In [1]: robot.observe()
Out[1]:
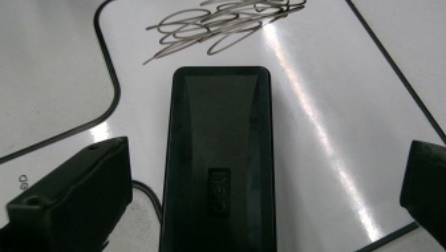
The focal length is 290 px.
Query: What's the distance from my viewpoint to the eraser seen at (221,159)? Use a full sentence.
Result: From the viewpoint of this photo, the eraser seen at (221,159) is 130 mm away.
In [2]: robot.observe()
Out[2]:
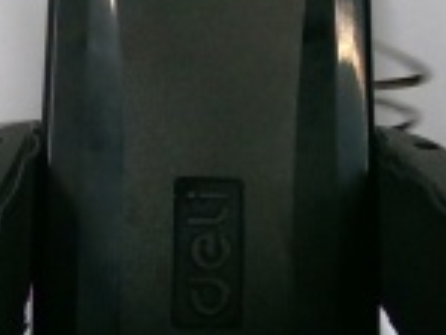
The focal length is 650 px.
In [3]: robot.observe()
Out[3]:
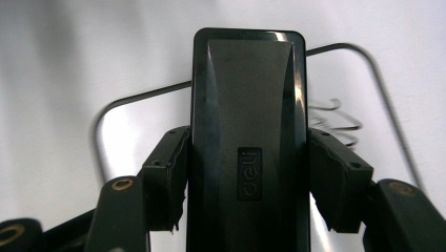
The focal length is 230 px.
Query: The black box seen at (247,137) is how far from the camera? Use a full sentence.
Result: The z-distance from the camera to the black box seen at (247,137) is 83 mm.
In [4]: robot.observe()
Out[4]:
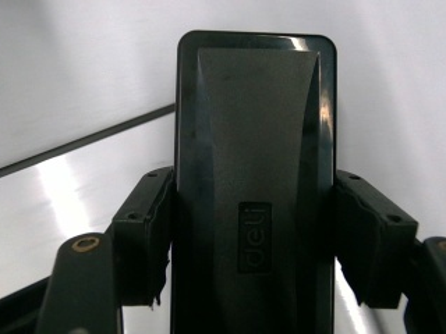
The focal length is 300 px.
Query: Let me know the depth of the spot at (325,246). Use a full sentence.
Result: The spot at (325,246) is at a depth of 80 mm.
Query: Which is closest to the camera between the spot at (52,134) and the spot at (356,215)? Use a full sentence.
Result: Of the spot at (52,134) and the spot at (356,215), the camera is closer to the spot at (356,215).
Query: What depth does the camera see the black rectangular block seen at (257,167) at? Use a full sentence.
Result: The camera is separated from the black rectangular block seen at (257,167) by 80 mm.
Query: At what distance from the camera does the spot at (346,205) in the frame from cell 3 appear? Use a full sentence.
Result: The photo places the spot at (346,205) in the frame from cell 3 at a depth of 63 mm.
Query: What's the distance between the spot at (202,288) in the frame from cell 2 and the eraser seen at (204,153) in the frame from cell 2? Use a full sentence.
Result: The real-world distance between the spot at (202,288) in the frame from cell 2 and the eraser seen at (204,153) in the frame from cell 2 is approximately 17 mm.
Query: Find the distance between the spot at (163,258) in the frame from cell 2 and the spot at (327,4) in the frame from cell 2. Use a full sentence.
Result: In the real scene, the spot at (163,258) in the frame from cell 2 and the spot at (327,4) in the frame from cell 2 are separated by 40 mm, point to point.
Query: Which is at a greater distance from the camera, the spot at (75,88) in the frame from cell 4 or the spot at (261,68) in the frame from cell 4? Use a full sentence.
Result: Of the two, the spot at (75,88) in the frame from cell 4 and the spot at (261,68) in the frame from cell 4, the farther is the spot at (75,88) in the frame from cell 4.
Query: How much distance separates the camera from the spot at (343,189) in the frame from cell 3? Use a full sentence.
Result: The depth at the spot at (343,189) in the frame from cell 3 is 63 mm.
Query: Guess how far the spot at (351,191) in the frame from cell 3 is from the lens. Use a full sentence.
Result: Looking through the camera, the spot at (351,191) in the frame from cell 3 is about 62 mm away.
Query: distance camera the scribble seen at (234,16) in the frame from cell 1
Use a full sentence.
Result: The z-distance from the camera to the scribble seen at (234,16) in the frame from cell 1 is 190 mm.
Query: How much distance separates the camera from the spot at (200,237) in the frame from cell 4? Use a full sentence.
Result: The range from the camera to the spot at (200,237) in the frame from cell 4 is 79 mm.
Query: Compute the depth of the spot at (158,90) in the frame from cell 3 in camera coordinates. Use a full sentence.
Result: The spot at (158,90) in the frame from cell 3 lies at roughly 127 mm from the camera.
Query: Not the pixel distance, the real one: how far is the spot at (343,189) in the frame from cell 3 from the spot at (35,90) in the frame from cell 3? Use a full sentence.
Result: The distance of the spot at (343,189) in the frame from cell 3 from the spot at (35,90) in the frame from cell 3 is about 154 mm.
